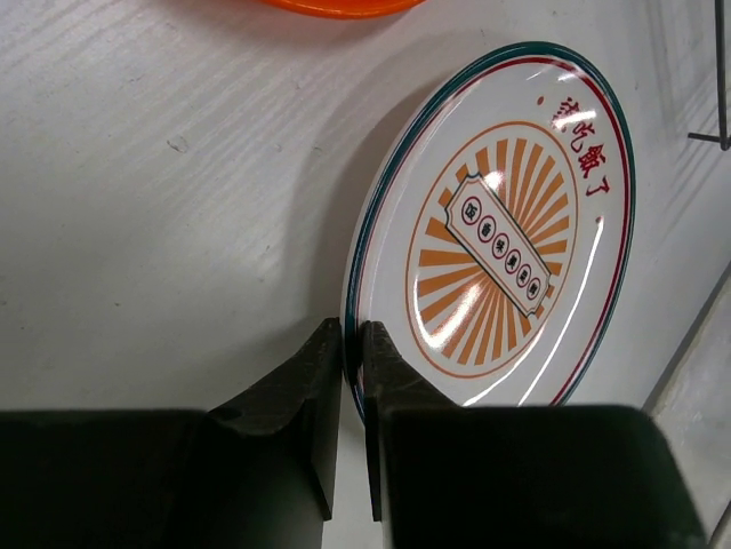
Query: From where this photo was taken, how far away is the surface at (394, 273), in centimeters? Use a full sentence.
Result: The surface at (394, 273) appears at a camera distance of 15.7 centimeters.
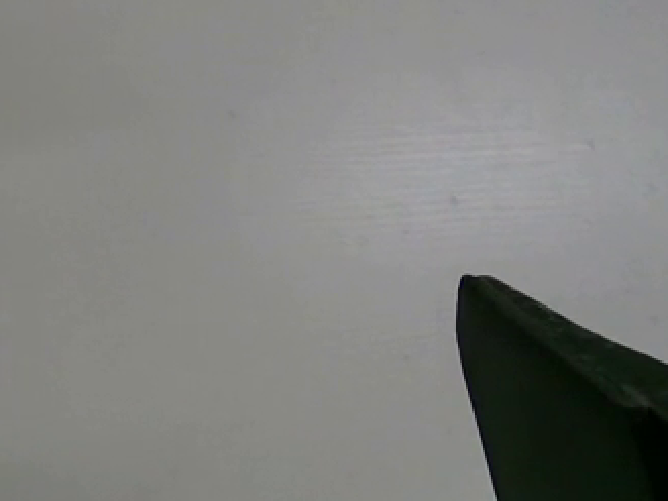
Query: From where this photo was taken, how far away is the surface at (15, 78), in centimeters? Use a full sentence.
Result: The surface at (15, 78) appears at a camera distance of 41.8 centimeters.
